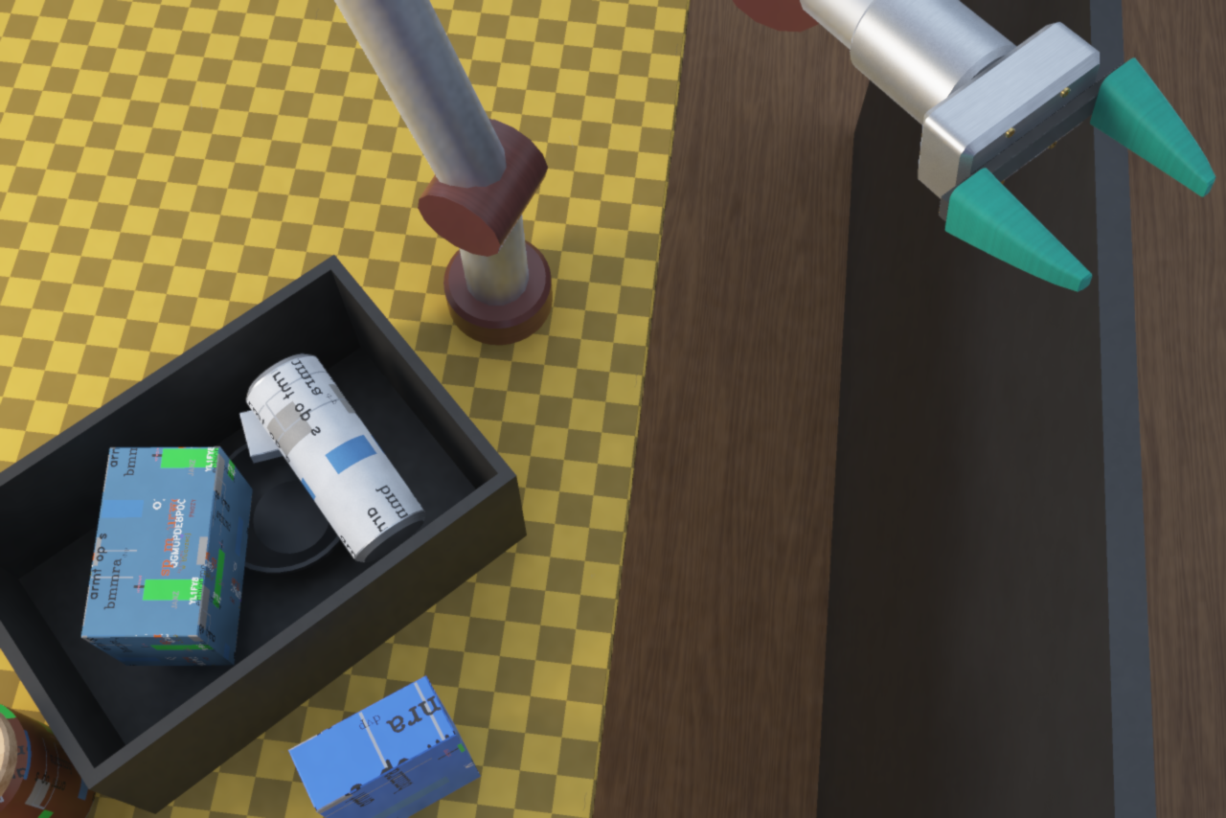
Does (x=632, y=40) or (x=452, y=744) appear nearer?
(x=452, y=744)

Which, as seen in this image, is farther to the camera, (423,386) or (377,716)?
(423,386)

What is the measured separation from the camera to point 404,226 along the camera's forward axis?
3.371 feet

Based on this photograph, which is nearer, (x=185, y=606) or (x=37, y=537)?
(x=185, y=606)

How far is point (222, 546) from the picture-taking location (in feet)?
2.717

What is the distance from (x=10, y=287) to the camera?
1.004 meters

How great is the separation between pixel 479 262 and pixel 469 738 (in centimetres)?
31.8

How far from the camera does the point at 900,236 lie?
148.4 cm

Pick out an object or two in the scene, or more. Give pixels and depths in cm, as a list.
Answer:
- can [335, 457]: 82.9 cm

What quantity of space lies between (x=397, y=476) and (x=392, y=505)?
0.082 ft

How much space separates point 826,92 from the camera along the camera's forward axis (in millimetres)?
2069

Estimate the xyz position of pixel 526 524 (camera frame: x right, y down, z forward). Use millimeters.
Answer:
(-61, 81, 933)

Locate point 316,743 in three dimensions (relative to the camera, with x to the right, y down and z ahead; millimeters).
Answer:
(-160, 180, 716)

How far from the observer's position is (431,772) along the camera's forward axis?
77.0cm

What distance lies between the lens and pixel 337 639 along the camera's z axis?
830mm

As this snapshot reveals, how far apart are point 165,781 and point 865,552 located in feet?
2.869

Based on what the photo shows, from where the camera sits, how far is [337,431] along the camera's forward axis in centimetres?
83.5

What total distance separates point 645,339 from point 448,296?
0.487ft
